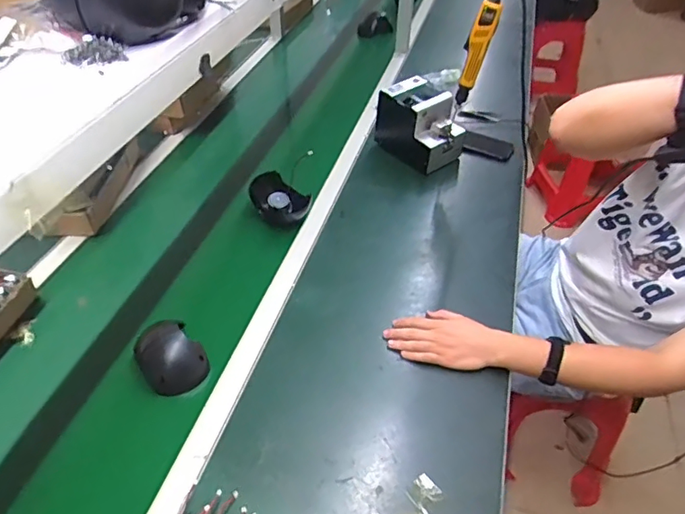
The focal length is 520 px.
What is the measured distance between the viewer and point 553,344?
84.2 centimetres

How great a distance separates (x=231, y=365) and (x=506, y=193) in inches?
28.79

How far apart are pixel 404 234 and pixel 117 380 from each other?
62.5 centimetres

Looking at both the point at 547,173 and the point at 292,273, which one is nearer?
the point at 292,273

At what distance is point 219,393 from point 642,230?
2.520ft

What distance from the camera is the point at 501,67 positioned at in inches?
83.57

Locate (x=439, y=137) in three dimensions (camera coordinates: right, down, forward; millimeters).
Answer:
(227, -280, 1218)

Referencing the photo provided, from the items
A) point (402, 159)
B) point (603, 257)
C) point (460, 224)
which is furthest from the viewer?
point (402, 159)

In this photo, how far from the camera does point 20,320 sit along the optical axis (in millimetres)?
891

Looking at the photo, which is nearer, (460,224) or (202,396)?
(202,396)

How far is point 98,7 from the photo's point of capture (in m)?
0.473

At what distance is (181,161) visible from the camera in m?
1.360

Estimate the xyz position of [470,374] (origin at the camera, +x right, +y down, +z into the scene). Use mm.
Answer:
(207, 191, 844)

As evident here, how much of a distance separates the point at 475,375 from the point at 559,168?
168.5 centimetres

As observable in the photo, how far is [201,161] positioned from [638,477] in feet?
4.768

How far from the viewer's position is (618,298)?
0.938 metres

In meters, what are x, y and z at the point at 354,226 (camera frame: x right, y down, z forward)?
(0.025, -0.064, 1.102)

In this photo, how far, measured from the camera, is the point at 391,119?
1.251 m

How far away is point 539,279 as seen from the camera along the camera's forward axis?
3.651 feet

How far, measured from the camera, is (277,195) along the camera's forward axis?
108.4 centimetres

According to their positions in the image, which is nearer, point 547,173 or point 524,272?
point 524,272

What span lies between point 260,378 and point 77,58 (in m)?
0.507

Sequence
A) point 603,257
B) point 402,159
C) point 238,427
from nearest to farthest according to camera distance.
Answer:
point 238,427 < point 603,257 < point 402,159
